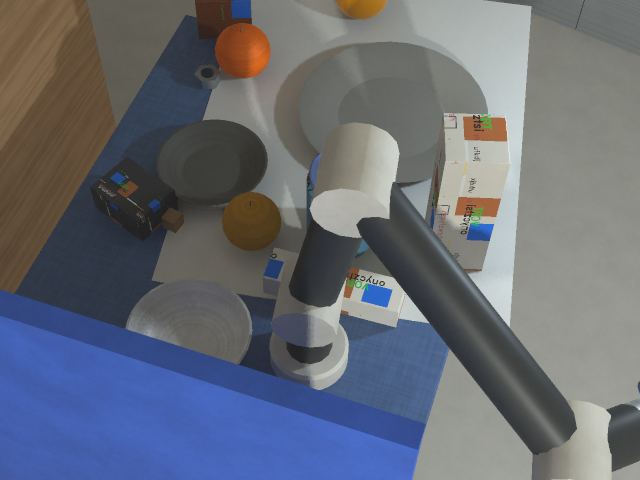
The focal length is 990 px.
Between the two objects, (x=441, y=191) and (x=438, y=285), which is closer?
(x=438, y=285)

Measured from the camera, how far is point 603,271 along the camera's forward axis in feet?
6.92

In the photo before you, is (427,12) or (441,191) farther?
(427,12)

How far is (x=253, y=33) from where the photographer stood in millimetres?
1379

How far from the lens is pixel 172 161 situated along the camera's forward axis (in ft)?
4.33

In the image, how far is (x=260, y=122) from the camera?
1.38 m

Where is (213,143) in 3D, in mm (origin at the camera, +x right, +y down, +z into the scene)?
(-145, -132, 1347)

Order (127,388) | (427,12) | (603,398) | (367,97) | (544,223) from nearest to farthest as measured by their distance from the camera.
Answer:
(127,388) < (367,97) < (427,12) < (603,398) < (544,223)

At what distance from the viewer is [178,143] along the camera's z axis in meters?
1.33

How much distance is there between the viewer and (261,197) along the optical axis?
4.010ft

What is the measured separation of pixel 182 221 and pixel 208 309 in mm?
141

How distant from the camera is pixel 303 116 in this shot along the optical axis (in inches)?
53.55

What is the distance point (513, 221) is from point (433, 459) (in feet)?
2.37

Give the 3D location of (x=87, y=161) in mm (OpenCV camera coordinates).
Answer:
(-410, -138, 1738)

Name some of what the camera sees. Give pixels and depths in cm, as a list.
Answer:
- plate [390,99]: 140.1 cm

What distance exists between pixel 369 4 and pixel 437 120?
0.21 metres

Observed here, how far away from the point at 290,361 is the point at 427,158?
37.1cm

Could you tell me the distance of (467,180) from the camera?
3.584ft
